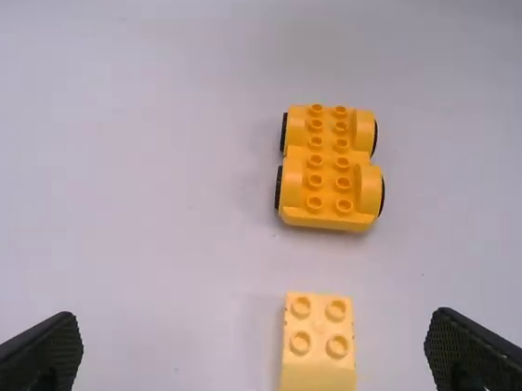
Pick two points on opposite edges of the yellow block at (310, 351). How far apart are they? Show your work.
True size ≈ 3.0 cm
Edge pixels: (282, 349), (354, 356)
Apparent size = √((354 - 282)² + (356 - 349)²) = 72 px
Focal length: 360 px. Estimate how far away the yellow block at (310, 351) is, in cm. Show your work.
Depth = focal length · true size / apparent size = 360 · 3.0 / 72 = 15.0 cm
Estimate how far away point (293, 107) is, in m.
0.237
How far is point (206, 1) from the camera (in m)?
0.383
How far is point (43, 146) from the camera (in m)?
0.259
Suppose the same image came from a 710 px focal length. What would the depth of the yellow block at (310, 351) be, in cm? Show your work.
Depth = focal length · true size / apparent size = 710 · 3.0 / 72 = 29.6 cm
